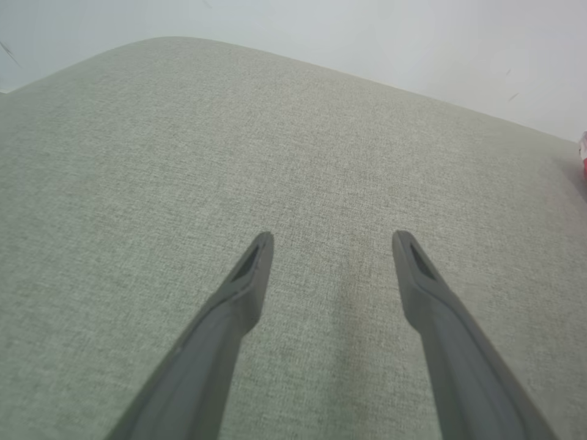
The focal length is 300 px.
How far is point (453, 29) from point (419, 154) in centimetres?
38.5

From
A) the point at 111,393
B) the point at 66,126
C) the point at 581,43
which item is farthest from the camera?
the point at 581,43

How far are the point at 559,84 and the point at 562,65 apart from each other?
0.032m

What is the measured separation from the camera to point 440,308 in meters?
0.069

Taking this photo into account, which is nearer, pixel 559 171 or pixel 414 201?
pixel 414 201

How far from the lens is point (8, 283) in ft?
0.474

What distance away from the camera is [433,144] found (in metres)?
0.250

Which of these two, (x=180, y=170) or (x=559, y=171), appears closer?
(x=180, y=170)

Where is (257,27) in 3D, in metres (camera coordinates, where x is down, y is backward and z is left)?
(-0.342, -0.545, 0.061)

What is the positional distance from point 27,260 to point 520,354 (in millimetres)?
248

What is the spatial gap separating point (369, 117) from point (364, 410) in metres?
0.237

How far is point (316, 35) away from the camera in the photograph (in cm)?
52.8

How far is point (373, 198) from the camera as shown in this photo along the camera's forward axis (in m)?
0.193

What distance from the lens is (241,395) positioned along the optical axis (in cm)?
12.1

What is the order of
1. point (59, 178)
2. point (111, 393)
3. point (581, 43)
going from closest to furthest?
point (111, 393)
point (59, 178)
point (581, 43)

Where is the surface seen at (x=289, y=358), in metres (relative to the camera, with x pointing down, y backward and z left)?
(0.062, -0.130, 0.001)

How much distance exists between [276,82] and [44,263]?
9.68 inches

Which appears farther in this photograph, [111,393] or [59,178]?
[59,178]

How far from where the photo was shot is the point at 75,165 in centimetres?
19.6

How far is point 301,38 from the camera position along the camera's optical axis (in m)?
0.538

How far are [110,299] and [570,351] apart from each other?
0.233m

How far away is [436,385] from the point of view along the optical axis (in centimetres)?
6.3

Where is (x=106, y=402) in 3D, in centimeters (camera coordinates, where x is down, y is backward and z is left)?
(7.0, -11.7, 7.2)
